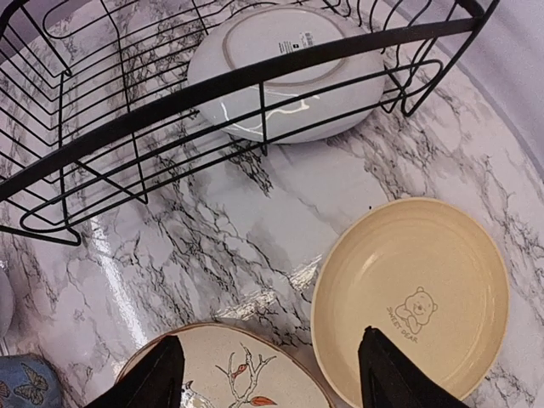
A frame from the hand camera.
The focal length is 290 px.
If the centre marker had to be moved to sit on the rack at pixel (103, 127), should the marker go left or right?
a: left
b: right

a: left

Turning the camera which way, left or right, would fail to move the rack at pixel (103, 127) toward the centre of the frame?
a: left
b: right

b: right

